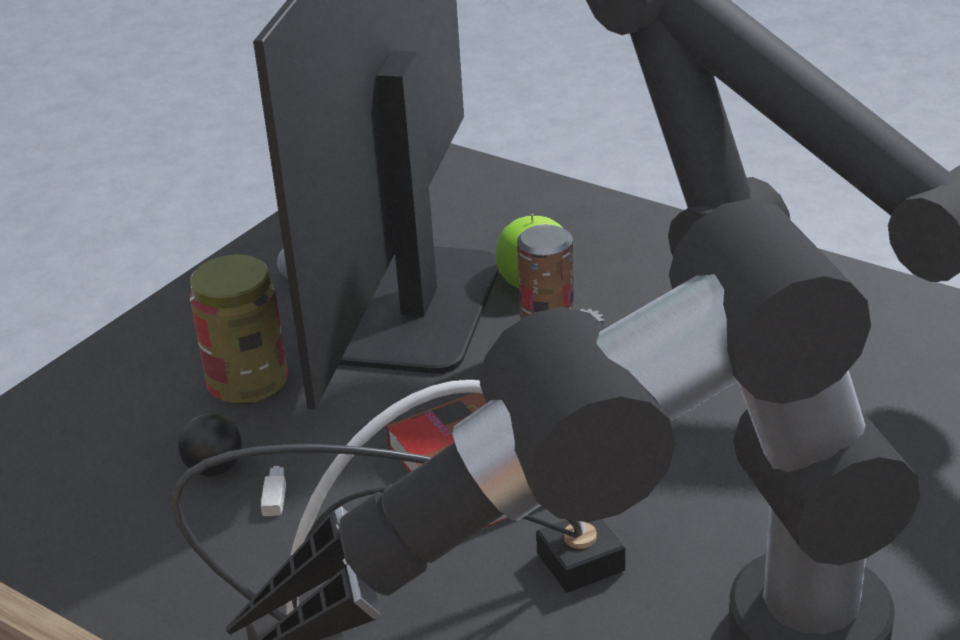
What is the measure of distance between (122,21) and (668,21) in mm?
3558

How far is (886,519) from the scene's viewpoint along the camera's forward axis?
108.3cm

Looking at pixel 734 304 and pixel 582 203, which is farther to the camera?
pixel 582 203

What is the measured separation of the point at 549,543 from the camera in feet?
4.14

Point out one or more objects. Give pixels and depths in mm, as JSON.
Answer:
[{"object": "plug", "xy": [273, 492], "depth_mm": 1358}, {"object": "jar", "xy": [238, 329], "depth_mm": 1433}]

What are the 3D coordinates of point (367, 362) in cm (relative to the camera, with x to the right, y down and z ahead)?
(-11.1, 4.2, 152.2)

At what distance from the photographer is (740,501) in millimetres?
1335

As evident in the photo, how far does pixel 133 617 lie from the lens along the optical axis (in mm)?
1258

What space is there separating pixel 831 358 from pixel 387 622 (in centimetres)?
44.9

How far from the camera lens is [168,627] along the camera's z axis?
1246 mm

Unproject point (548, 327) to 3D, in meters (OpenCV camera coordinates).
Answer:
(0.044, 0.005, 0.980)

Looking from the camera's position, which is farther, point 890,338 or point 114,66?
point 114,66

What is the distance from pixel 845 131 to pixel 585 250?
1.323ft

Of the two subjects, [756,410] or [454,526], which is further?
[756,410]

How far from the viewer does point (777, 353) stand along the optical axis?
0.97 m

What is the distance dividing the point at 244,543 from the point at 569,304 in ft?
1.28

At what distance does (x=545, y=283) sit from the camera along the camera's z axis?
1.46 meters

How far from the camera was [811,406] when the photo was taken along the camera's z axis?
1.02m
